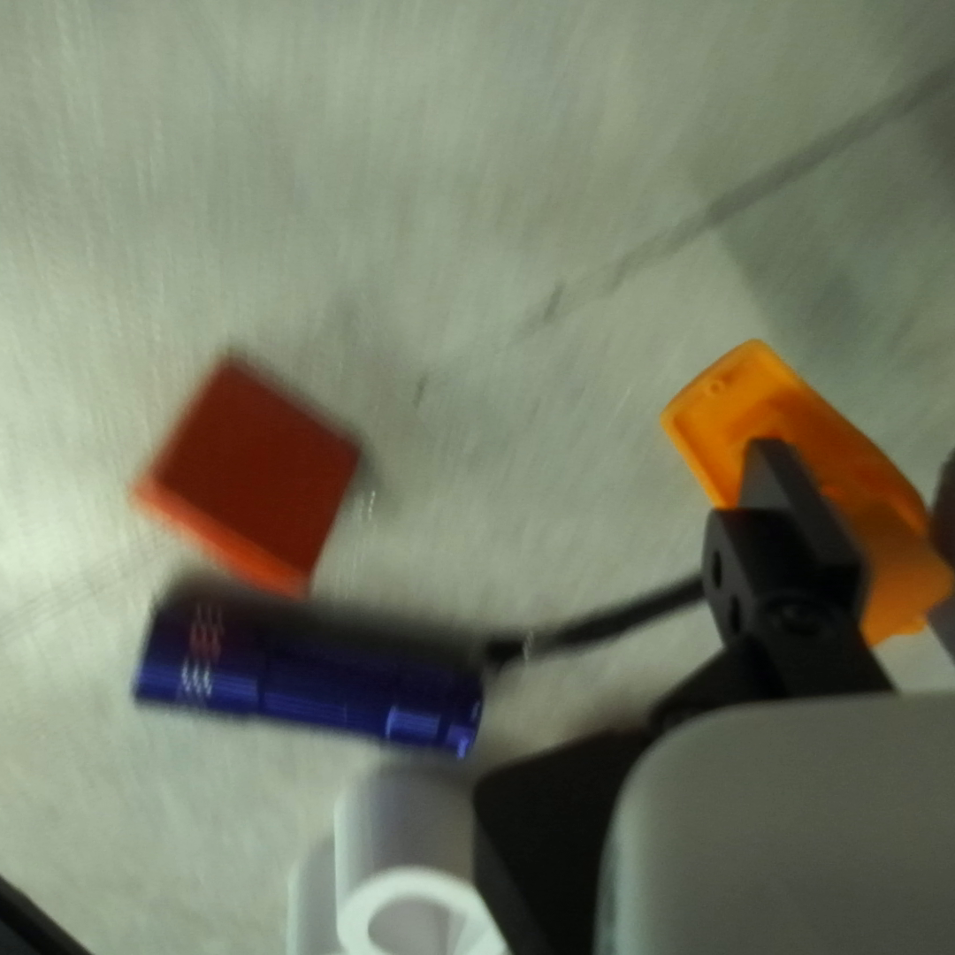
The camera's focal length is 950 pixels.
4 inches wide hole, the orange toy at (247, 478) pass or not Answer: yes
